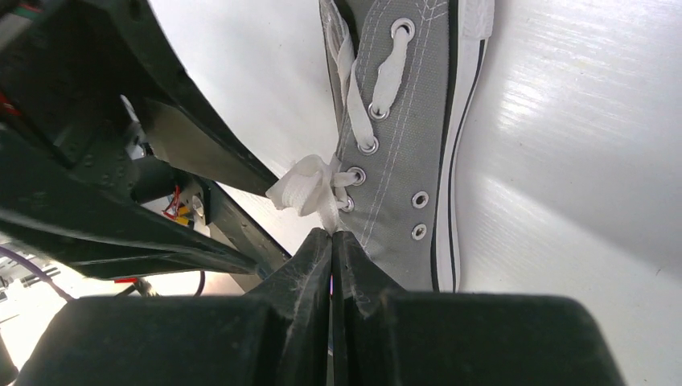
The distance between the camera and the spot at pixel (375, 63) comes out to 14.2 cm.
The spot at pixel (640, 153) has a depth from the camera of 13.3 cm.
The spot at pixel (596, 346) and the spot at pixel (552, 57) sit about 14.7 cm from each other.
In the real scene, the spot at pixel (375, 63) and the spot at pixel (473, 195) are separated by 9.3 cm, point to point.
Seen from the camera, the spot at pixel (514, 264) lies at a depth of 18.6 cm.
